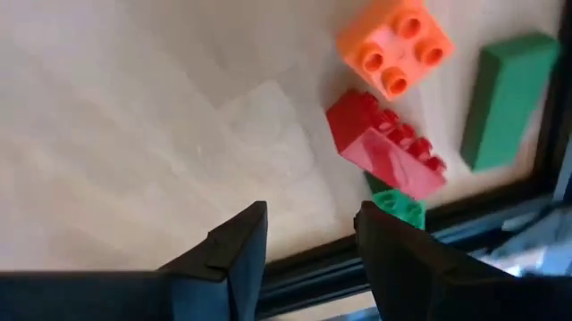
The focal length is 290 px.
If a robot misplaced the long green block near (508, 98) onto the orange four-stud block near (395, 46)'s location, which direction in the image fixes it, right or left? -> right
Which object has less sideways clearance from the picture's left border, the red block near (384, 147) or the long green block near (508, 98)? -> the red block
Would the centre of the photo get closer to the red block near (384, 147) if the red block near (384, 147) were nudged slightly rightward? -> no
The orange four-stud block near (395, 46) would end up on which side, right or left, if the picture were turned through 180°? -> left
